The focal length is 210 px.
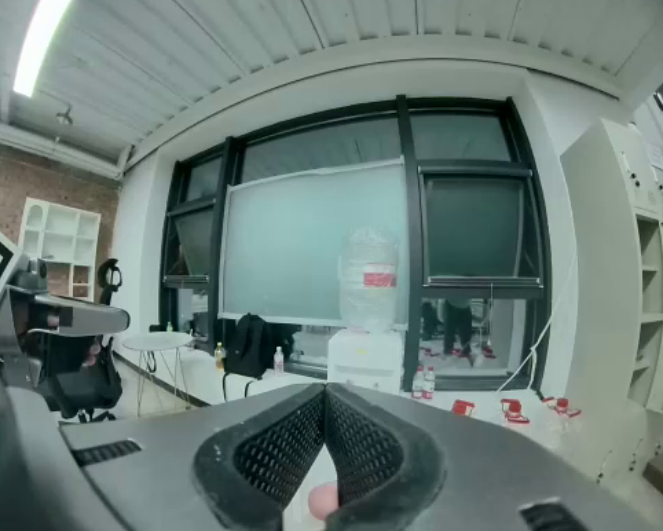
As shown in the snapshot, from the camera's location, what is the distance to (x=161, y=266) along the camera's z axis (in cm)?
198.7

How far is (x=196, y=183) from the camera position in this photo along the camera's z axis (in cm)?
215.2

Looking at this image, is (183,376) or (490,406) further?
(183,376)

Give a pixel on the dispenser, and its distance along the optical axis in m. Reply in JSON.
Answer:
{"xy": [365, 355], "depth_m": 0.768}

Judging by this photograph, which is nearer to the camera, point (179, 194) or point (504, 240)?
point (504, 240)

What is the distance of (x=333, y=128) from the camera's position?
1.714 metres

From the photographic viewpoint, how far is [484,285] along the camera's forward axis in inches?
45.41

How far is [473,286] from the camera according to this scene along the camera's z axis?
1.177 metres

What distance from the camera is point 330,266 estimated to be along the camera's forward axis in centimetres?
153.2

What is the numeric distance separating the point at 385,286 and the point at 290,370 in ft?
3.564

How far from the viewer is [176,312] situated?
2.019m

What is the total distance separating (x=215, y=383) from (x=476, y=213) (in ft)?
7.425

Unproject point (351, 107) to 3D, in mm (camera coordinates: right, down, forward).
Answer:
(181, -1378, 1597)

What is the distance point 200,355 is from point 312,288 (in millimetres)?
1232

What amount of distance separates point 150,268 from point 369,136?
258.2cm

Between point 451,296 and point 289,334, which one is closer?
point 451,296

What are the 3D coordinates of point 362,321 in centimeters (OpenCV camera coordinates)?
(12.8, 22.8, 82.8)

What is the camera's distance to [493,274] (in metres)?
1.219
